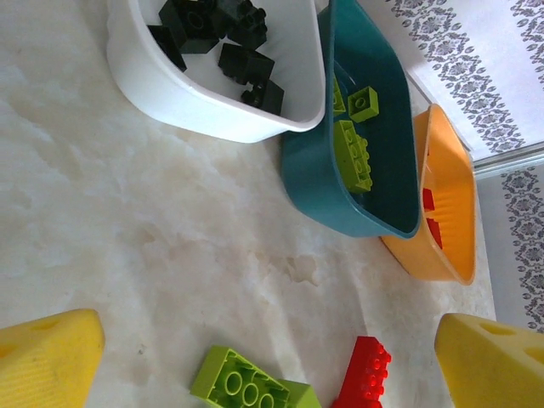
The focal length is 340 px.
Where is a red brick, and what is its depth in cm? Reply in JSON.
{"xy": [364, 374], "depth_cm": 30.4}
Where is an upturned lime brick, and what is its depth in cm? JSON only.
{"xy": [242, 387], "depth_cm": 21.0}
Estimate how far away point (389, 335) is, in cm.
37.9
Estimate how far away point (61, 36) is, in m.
0.201
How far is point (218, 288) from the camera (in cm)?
23.8
